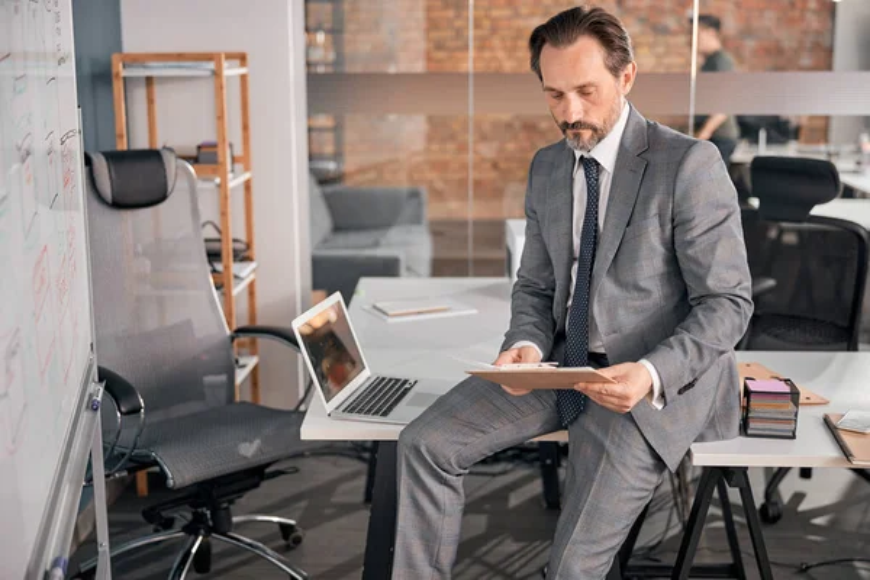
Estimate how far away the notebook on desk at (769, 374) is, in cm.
268.9
